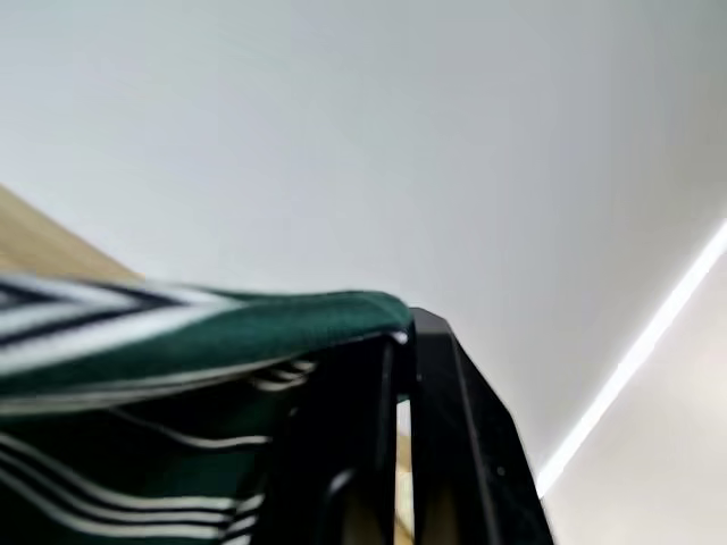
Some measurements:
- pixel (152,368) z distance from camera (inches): 3
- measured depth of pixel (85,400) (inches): 3
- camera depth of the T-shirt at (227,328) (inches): 3
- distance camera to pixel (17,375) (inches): 3
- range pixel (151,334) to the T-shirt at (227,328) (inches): 1
